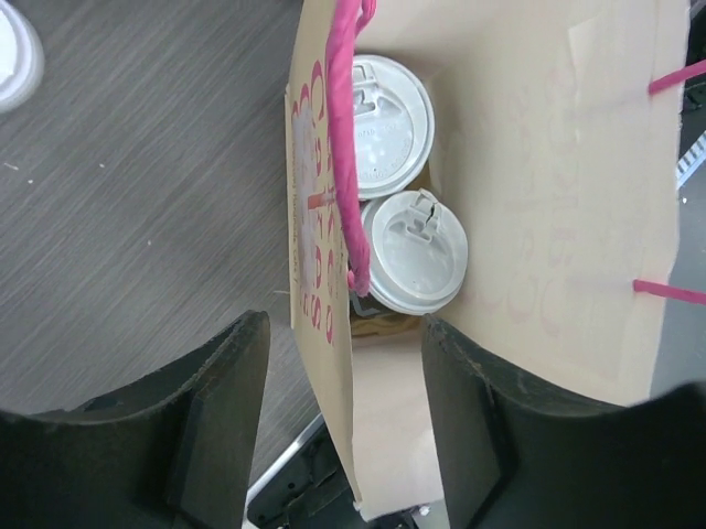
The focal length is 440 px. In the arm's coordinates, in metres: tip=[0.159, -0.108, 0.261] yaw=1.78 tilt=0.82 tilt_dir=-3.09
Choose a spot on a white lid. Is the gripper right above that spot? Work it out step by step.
White lid: at (393, 110)
Going straight down, the gripper lands at: (328, 300)
Gap right in the image ≈ 0.051 m
Gap up in the image ≈ 0.109 m
Image right, in the arm's axes = (cos(yaw), sin(yaw)) = (cos(1.78), sin(1.78)) = (-0.208, 0.978)
Image up, in the arm's axes = (-sin(yaw), cos(yaw)) = (-0.978, -0.208)
Move = gap right × image right + gap up × image up = 0.051 × (-0.208, 0.978) + 0.109 × (-0.978, -0.208) = (-0.117, 0.027) m
Goal = tip + move = (0.159, -0.108) + (-0.117, 0.027) = (0.042, -0.081) m
Length of the move = √((-0.117)² + 0.027²) = 0.120 m
Lined up (within 0.02 m)? 0.120 ≥ 0.02, so no
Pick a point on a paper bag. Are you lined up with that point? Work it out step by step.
Paper bag: at (553, 160)
Going straight down, the gripper lands at: (328, 300)
Gap right in the image ≈ 0.114 m
Gap up in the image ≈ 0.067 m
Image right, in the arm's axes = (cos(yaw), sin(yaw)) = (cos(1.78), sin(1.78)) = (-0.208, 0.978)
Image up, in the arm's axes = (-sin(yaw), cos(yaw)) = (-0.978, -0.208)
Move = gap right × image right + gap up × image up = 0.114 × (-0.208, 0.978) + 0.067 × (-0.978, -0.208) = (-0.089, 0.098) m
Goal = tip + move = (0.159, -0.108) + (-0.089, 0.098) = (0.070, -0.010) m
Length of the move = √((-0.089)² + 0.098²) = 0.132 m
Lined up (within 0.02 m)? 0.132 ≥ 0.02, so no
